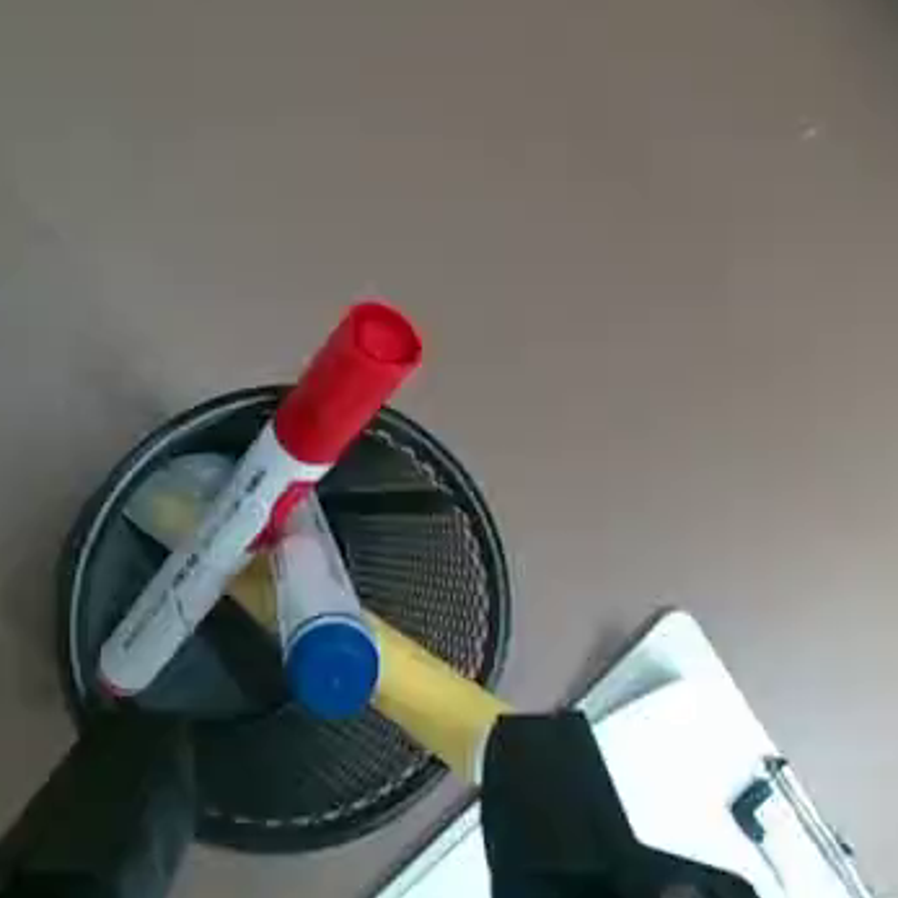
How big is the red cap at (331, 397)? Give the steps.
Actual span: about 3.3 cm
Edge pixels: (286, 450), (401, 317)
Span in pixels = sqrt((401 - 286)^2 + (450 - 317)^2) = 176 px
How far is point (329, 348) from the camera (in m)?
0.171
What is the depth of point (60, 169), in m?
0.276
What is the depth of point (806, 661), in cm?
35.9
